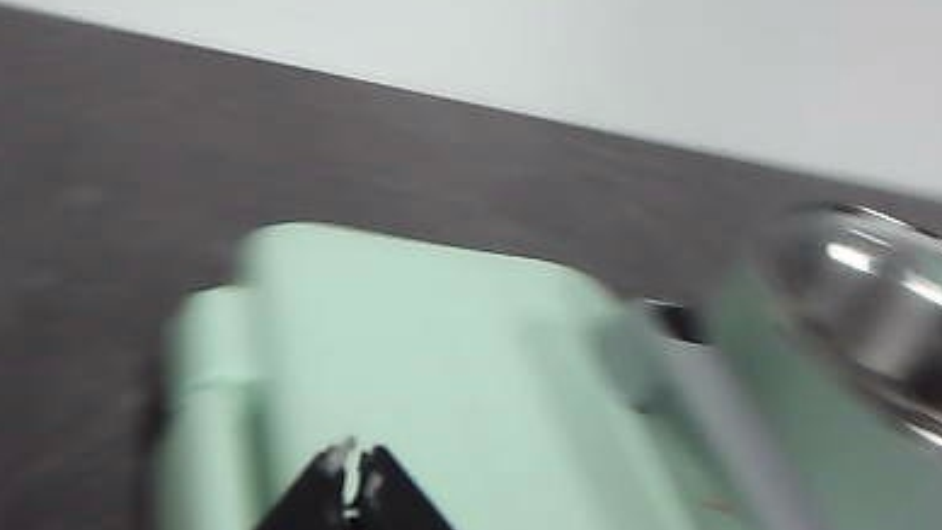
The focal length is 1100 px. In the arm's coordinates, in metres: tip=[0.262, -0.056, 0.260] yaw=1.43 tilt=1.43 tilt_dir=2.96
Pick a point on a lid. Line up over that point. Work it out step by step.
Lid: pixel (940, 327)
Where the gripper would land: below the picture
Error right in the picture: about 0.274 m
Error up in the picture: about 0.275 m
Picture right, in the arm's axes = (cos(yaw), sin(yaw)) = (cos(1.43), sin(1.43)) = (0.140, 0.990)
Picture up, in the arm's axes = (-sin(yaw), cos(yaw)) = (-0.990, 0.140)
Move = error right * picture right + error up * picture up = 0.274 * (0.140, 0.990) + 0.275 * (-0.990, 0.140) = (-0.234, 0.310) m
New position = tip + move = (0.262, -0.056) + (-0.234, 0.310) = (0.028, 0.254) m
Length of the move = sqrt((-0.234)^2 + 0.310^2) = 0.388 m
Lined up to begin with (within 0.02 m)? 0.388 >= 0.02, so no
